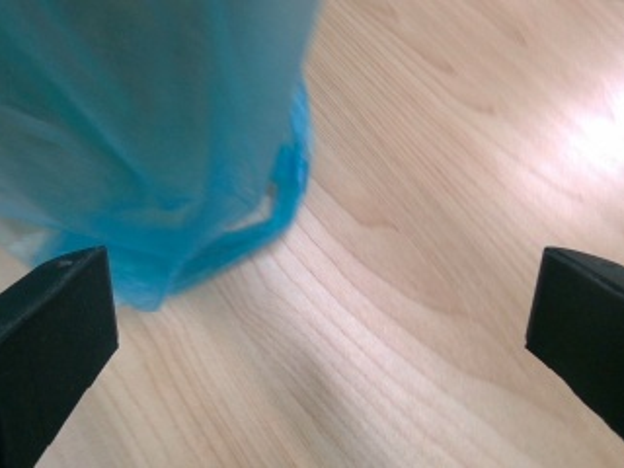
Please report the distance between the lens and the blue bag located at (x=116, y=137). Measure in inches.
It's about 7.5 inches away.
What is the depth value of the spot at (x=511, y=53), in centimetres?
Estimated at 26.1 centimetres.
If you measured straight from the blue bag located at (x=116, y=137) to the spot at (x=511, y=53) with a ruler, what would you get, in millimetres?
~231 millimetres
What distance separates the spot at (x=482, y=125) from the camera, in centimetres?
Close to 23.6 centimetres.
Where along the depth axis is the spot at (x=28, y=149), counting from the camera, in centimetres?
Roughly 18.1 centimetres.
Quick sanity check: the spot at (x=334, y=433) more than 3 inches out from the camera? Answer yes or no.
Yes.
